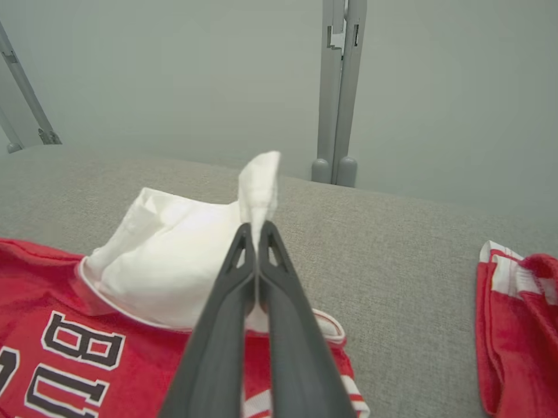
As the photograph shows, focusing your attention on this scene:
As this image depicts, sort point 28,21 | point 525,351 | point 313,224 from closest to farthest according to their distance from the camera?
point 525,351 → point 313,224 → point 28,21

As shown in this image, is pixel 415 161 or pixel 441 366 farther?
pixel 415 161

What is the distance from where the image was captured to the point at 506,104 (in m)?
0.506

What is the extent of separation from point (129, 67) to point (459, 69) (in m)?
0.703

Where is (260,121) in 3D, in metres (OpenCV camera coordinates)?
(-0.041, -0.201, 0.646)

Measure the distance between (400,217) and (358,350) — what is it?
0.161 meters

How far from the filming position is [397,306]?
0.704ft

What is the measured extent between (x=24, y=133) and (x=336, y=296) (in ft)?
3.738

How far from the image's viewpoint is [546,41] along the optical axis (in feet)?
1.445

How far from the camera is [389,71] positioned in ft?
1.735

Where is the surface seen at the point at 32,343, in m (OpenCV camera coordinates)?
(-0.167, 0.092, 0.172)

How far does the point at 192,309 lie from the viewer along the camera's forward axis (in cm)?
12.6

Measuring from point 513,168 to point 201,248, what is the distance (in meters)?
0.652

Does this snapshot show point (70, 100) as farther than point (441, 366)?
Yes

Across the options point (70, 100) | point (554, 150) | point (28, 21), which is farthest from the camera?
point (70, 100)

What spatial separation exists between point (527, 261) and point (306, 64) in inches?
19.08

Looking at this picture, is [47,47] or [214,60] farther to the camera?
[47,47]

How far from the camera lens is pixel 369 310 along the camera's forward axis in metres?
0.211

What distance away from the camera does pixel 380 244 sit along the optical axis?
26.9cm

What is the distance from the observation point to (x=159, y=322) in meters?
0.138

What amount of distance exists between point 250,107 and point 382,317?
542 mm

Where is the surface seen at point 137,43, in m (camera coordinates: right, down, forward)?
(-0.327, -0.387, 0.619)

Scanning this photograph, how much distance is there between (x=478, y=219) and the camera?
31.0cm
